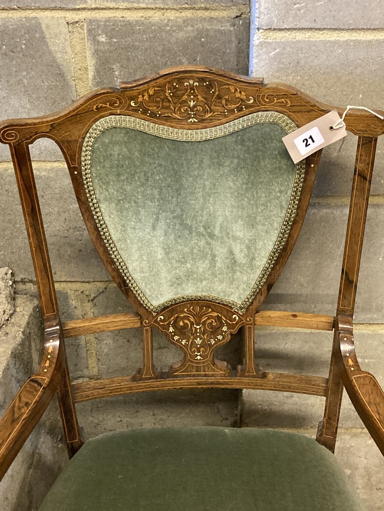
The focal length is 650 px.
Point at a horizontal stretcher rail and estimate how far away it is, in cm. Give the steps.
Pixel: (136, 323)
Edge pixels: (62, 325), (333, 319)
Size in pixels = sqrt((333 - 62)**2 + (325 - 319)**2) = 271 px
True size ~ 44.4 cm
Depth = focal length * true size / size in pixels = 650 * 44.4 / 271 = 106.5 cm
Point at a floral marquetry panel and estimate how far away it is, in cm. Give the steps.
Pixel: (192, 100)
Edge pixels: (130, 102), (268, 98)
Size in pixels = sqrt((268 - 130)**2 + (102 - 98)**2) = 138 px
True size ~ 20.3 cm
Depth = focal length * true size / size in pixels = 650 * 20.3 / 138 = 95.6 cm
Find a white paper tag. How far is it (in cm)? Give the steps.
Pixel: (313, 136)
Edge pixels: (288, 150), (339, 119)
Size in pixels = sqrt((339 - 288)**2 + (150 - 119)**2) = 60 px
True size ~ 8.9 cm
Depth = focal length * true size / size in pixels = 650 * 8.9 / 60 = 96.4 cm
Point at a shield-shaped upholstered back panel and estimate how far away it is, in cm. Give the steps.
Pixel: (192, 205)
Edge pixels: (86, 189), (293, 217)
Size in pixels = sqrt((293 - 86)**2 + (217 - 189)**2) = 209 px
True size ~ 32.3 cm
Depth = focal length * true size / size in pixels = 650 * 32.3 / 209 = 100.5 cm
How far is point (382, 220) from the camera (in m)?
1.153
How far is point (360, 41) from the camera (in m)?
1.021
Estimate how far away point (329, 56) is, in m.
1.033
